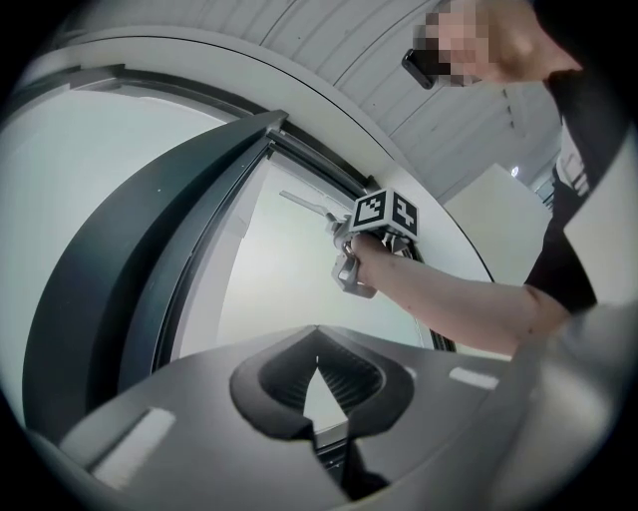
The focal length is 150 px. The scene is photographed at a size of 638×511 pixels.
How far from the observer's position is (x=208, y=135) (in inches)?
8.06

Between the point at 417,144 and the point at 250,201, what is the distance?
6.188 feet

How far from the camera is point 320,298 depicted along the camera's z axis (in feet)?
1.050

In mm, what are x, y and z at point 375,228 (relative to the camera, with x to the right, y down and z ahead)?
(75, -34, 187)

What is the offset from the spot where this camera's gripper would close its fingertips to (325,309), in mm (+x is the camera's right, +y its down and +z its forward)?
(9, 67, 202)

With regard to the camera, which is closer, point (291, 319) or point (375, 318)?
point (291, 319)

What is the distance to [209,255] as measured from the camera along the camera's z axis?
0.218 m

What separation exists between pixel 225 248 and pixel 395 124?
1.804 metres

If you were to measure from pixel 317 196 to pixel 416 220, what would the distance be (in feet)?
1.497

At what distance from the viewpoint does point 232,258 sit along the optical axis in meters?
0.244

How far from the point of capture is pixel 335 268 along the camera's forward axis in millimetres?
260

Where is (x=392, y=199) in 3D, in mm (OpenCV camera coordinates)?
(98, -72, 180)

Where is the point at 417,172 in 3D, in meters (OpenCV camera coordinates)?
(1.226, -1.008, 1.526)

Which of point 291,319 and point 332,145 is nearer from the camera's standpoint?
point 291,319

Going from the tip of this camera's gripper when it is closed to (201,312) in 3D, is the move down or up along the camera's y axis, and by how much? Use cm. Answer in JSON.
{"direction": "down", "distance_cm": 2.9}

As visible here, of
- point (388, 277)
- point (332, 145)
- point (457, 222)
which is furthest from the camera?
point (332, 145)

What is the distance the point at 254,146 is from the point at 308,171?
24.5 centimetres

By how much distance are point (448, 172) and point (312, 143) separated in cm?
184.4

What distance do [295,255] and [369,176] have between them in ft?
4.266

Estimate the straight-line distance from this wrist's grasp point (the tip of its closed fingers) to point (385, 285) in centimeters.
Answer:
11.6

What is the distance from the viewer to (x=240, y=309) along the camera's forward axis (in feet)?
0.691

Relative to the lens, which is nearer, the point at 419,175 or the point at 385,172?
the point at 385,172

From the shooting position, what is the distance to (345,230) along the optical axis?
0.748 ft

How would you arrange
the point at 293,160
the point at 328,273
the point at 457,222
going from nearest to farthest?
the point at 328,273 < the point at 293,160 < the point at 457,222

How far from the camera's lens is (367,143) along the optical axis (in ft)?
3.450

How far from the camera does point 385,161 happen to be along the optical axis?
1.160 meters

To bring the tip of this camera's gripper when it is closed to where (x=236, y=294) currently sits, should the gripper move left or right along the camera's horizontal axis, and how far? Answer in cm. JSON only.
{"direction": "left", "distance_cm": 13.6}
